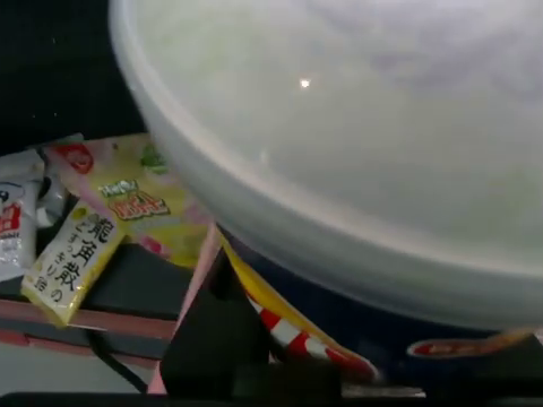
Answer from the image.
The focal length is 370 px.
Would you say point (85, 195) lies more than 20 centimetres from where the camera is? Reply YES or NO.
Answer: YES
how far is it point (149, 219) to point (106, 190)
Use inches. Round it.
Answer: ~2 inches
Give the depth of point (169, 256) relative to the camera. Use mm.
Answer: ~466 millimetres
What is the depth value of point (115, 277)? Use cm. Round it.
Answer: ~54 centimetres
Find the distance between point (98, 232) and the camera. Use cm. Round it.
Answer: ~56 centimetres
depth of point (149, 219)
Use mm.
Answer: ~416 millimetres
